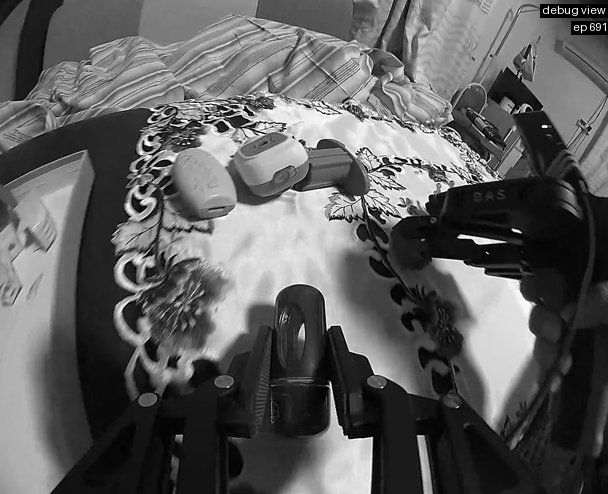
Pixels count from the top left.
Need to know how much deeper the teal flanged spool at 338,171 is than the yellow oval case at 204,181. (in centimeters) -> 6.4
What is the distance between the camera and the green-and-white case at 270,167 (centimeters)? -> 17.0
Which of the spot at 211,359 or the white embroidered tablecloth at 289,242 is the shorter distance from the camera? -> spot at 211,359
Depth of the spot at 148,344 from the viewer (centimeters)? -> 11.3
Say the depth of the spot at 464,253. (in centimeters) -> 18.5
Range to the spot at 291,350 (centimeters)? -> 10.0
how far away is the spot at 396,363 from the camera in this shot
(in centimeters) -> 14.3
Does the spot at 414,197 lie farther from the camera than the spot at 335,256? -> Yes.
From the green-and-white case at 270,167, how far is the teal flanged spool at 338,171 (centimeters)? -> 7.9
